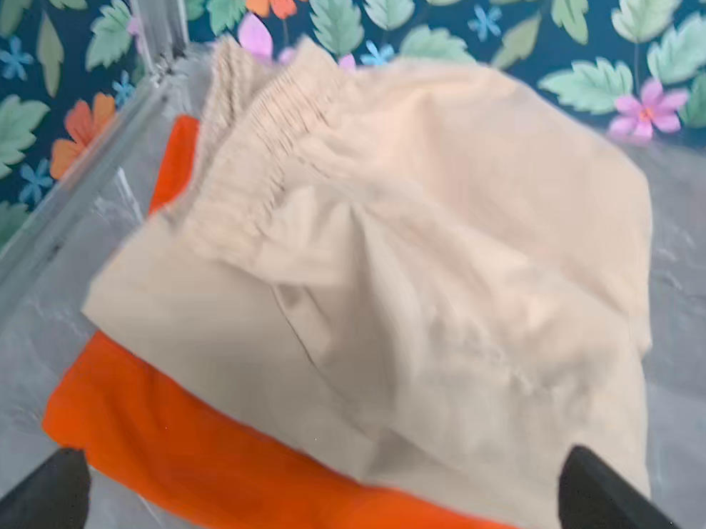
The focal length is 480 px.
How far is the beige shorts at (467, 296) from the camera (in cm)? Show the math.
True size ≈ 23.7 cm
Opposite edges: (196, 157), (643, 387)
Apparent size = √((643 − 196)² + (387 − 157)²) = 503 px
Depth = focal length × true size / apparent size = 480 × 23.7 / 503 = 22.6 cm
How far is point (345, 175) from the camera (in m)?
0.285
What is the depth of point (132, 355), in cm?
25.1
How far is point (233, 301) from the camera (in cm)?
24.2
